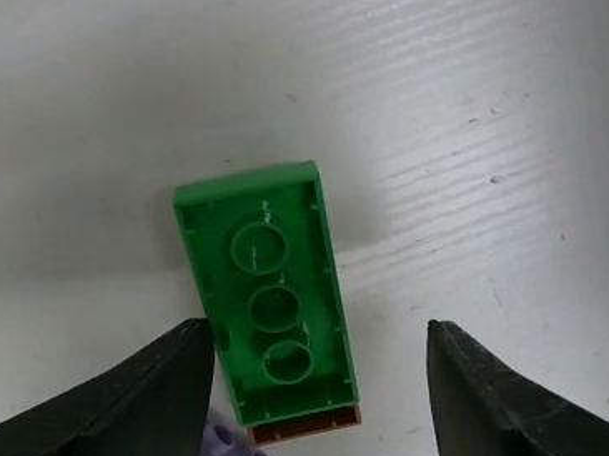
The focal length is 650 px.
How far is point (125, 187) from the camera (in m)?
0.156
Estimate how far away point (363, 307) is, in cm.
18.2
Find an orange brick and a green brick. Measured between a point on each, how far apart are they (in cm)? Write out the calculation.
Orange brick: at (305, 428), depth ≈ 18.2 cm
Green brick: at (272, 303), depth ≈ 15.4 cm
Difference across the image ≈ 3.7 cm
Depth difference = 18.2 − 15.4 = 2.8 cm
Total distance = √(difference across the image² + depth difference²) = √(3.7² + 2.8²) = 4.6 cm
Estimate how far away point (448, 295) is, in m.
0.184
